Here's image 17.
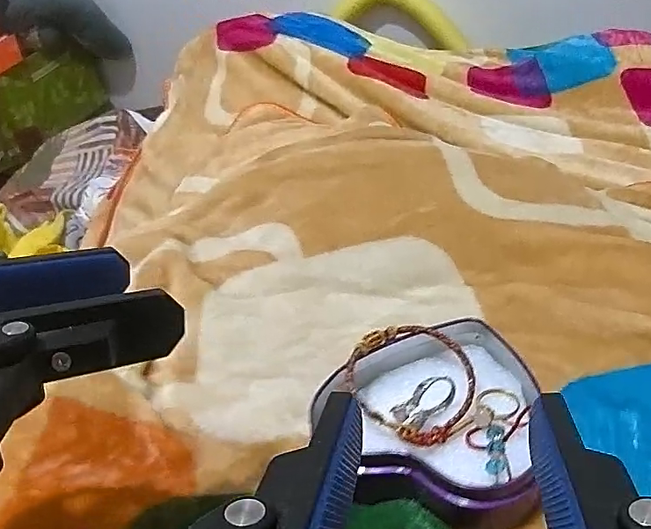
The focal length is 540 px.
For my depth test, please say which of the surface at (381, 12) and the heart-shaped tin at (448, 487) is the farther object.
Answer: Between the surface at (381, 12) and the heart-shaped tin at (448, 487), the more distant from the lens is the surface at (381, 12).
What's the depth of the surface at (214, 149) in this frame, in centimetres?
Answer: The surface at (214, 149) appears at a camera distance of 60.6 cm.
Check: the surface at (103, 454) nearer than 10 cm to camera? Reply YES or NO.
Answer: NO.
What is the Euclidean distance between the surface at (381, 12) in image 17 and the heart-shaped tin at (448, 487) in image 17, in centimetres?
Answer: In the real scene, the surface at (381, 12) in image 17 and the heart-shaped tin at (448, 487) in image 17 are separated by 139.4 cm, point to point.
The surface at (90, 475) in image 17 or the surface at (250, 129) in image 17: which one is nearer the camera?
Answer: Of the surface at (90, 475) in image 17 and the surface at (250, 129) in image 17, the shallower in depth is the surface at (90, 475) in image 17.
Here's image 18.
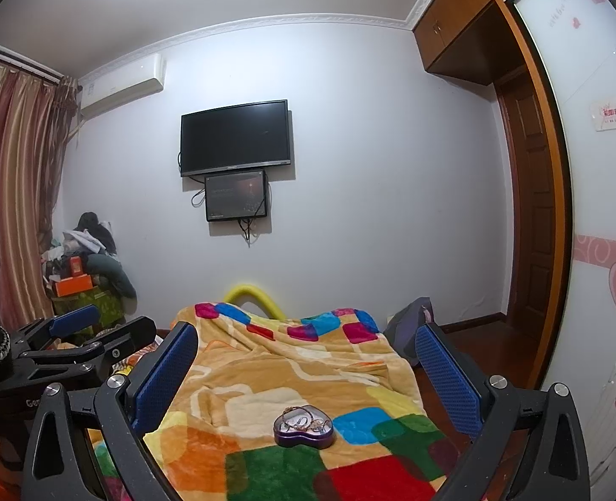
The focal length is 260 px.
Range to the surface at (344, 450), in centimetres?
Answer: The surface at (344, 450) appears at a camera distance of 33.1 cm.
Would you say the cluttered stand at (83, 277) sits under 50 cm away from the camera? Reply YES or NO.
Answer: NO.
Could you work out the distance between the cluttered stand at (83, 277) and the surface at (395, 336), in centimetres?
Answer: The Euclidean distance from the cluttered stand at (83, 277) to the surface at (395, 336) measures 205.2 cm.
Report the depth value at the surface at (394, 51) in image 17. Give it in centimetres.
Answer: The surface at (394, 51) in image 17 lies at roughly 77.1 cm from the camera.
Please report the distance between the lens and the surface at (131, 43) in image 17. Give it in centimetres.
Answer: From where the picture was taken, the surface at (131, 43) in image 17 is about 168.2 cm away.
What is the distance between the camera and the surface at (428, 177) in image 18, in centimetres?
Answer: Relative to the camera, the surface at (428, 177) in image 18 sits at a depth of 164.4 cm.
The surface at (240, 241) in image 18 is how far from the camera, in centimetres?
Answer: The surface at (240, 241) in image 18 is at a depth of 165.7 cm.
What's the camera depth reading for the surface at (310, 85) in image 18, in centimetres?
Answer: The estimated depth of the surface at (310, 85) in image 18 from the camera is 153.9 cm.
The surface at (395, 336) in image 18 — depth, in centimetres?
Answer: The camera sees the surface at (395, 336) in image 18 at a depth of 153.0 cm.
